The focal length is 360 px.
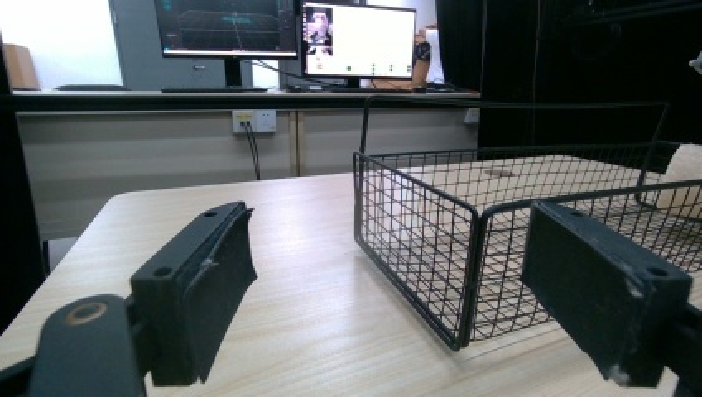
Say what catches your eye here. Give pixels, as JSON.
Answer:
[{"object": "basket", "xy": [464, 273]}]

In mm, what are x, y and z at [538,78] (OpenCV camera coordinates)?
(584, -375, 1112)

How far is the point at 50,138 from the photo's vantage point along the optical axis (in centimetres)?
77.3

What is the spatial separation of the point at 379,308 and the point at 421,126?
942 millimetres

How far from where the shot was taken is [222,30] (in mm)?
882

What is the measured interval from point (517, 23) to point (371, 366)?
4.125ft

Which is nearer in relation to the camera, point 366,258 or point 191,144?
point 366,258

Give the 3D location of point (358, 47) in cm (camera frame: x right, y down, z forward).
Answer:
(2.0, -41.4, 97.6)

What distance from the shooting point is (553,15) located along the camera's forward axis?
1.061 metres

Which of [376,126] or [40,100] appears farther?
[376,126]

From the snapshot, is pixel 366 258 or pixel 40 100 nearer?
pixel 366 258

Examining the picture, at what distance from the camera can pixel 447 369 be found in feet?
0.597

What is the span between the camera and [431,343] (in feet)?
0.656

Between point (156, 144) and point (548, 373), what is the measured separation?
2.967 ft

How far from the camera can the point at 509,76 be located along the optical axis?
3.876 feet

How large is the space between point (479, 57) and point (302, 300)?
1253 millimetres

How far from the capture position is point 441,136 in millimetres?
1142

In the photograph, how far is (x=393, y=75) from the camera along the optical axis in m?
1.039
